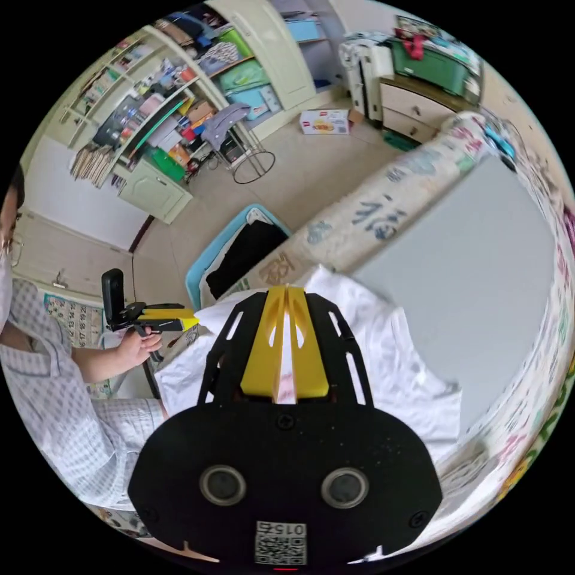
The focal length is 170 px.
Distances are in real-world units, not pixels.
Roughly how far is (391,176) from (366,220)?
0.148 meters

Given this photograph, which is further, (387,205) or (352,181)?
(352,181)

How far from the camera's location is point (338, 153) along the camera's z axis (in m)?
0.903

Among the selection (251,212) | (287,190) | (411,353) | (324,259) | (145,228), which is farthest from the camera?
(145,228)

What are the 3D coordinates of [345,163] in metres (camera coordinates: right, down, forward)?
(0.368, -0.848, 0.872)

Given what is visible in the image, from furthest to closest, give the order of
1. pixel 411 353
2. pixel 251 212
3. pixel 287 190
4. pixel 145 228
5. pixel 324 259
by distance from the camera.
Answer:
pixel 145 228 → pixel 287 190 → pixel 251 212 → pixel 324 259 → pixel 411 353

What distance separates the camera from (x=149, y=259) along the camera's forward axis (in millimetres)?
1469

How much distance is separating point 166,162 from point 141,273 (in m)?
1.235

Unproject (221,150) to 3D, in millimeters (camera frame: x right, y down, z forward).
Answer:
(-542, -1137, 993)

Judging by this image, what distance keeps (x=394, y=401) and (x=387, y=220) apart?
328 millimetres

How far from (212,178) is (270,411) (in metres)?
1.835

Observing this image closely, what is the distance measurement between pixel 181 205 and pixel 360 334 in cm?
183.7

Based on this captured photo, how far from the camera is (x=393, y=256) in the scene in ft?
0.829

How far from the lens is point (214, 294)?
0.704 m

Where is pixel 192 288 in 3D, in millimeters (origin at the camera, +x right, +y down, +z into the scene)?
(-520, -29, 821)

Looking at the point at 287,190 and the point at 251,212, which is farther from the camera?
the point at 287,190

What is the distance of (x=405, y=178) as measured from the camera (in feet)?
0.893

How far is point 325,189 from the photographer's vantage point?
34.85 inches

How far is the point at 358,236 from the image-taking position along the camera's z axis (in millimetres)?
295

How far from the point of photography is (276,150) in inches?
42.32

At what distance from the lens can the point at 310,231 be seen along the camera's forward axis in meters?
0.345

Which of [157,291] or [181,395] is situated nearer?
[181,395]

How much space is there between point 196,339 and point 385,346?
1.269 feet
